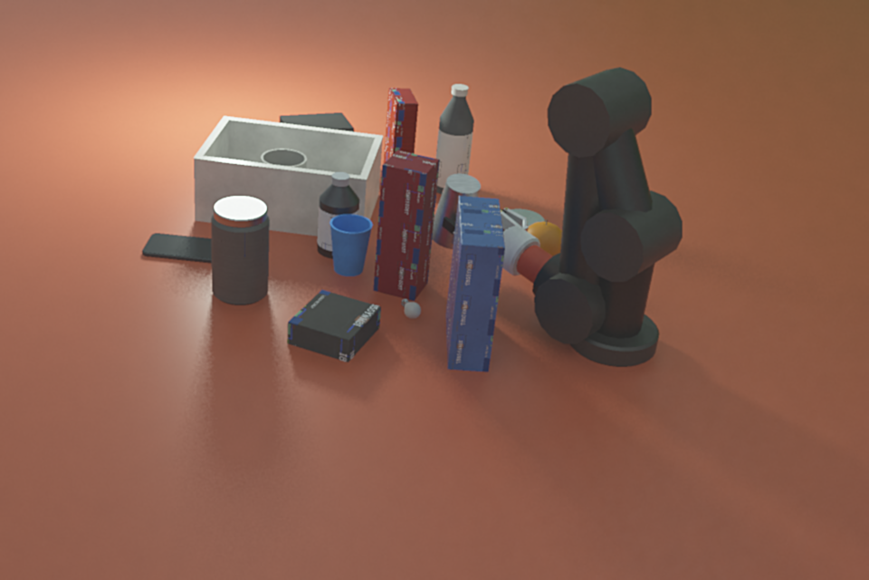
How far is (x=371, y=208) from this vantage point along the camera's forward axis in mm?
2082

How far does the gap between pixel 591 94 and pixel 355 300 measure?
47.4cm

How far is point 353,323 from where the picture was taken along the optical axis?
5.544 feet

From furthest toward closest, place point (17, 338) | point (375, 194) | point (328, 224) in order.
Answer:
point (375, 194) → point (328, 224) → point (17, 338)

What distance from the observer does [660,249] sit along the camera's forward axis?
165.4 cm

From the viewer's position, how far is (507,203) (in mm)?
2192

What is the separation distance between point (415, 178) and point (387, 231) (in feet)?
0.35

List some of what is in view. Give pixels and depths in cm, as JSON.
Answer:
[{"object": "phone", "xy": [178, 247], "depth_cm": 190.8}]

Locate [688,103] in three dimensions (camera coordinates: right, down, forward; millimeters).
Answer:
(617, -452, 2775)

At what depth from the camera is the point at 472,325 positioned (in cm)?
164.1

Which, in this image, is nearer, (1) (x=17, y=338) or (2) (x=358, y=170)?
(1) (x=17, y=338)

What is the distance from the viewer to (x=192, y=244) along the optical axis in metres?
1.92

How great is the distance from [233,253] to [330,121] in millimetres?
561

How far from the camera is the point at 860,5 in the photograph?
374.8cm

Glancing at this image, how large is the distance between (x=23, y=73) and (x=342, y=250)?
111.9cm

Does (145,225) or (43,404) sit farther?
(145,225)

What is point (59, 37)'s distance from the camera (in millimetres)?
2787

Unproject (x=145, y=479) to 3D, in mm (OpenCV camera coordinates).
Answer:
(-357, 234, 1408)
